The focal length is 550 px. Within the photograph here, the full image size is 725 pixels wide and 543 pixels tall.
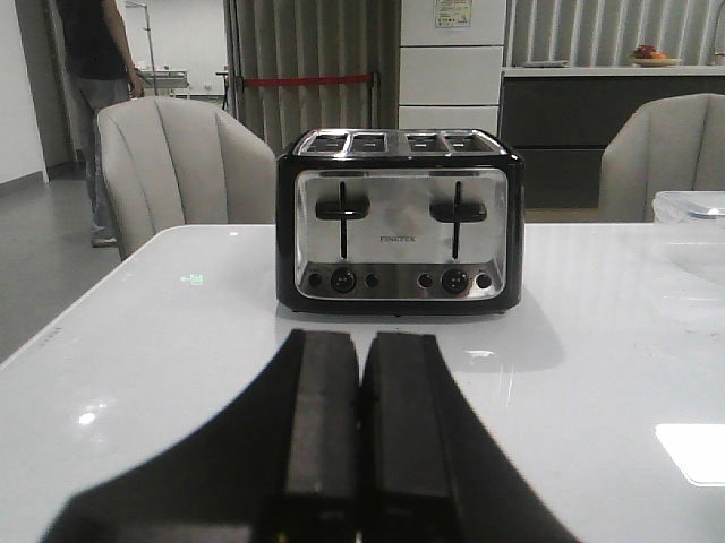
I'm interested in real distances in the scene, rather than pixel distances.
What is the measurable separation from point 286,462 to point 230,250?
0.75 metres

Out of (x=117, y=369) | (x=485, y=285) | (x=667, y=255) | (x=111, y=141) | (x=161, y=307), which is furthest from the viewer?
(x=111, y=141)

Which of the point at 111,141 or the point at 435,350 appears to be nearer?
the point at 435,350

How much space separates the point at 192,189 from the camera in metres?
1.53

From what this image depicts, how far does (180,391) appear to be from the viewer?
468 millimetres

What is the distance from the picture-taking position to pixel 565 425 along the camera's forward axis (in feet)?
1.39

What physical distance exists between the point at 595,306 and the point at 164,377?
455mm

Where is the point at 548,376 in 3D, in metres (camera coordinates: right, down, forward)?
(0.162, 0.113, 0.487)

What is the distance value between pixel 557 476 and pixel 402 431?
0.34 m

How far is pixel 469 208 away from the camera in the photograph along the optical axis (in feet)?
1.79

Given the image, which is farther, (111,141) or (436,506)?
(111,141)

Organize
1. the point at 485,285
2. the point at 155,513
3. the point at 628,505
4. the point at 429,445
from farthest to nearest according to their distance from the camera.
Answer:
the point at 485,285 → the point at 628,505 → the point at 429,445 → the point at 155,513

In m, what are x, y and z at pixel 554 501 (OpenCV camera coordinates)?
(0.120, 0.160, 0.351)

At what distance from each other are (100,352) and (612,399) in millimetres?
459

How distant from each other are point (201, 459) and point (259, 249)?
0.75m

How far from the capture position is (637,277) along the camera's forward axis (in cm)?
70.0

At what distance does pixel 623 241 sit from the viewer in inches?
32.68

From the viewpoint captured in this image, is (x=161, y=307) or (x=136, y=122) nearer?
(x=161, y=307)

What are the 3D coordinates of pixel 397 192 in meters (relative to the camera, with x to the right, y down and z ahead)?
(0.033, -0.053, 0.546)

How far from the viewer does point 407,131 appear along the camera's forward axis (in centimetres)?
72.1

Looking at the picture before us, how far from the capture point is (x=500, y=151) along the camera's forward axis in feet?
1.87

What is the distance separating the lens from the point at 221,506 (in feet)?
0.20

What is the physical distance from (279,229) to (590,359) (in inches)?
12.72
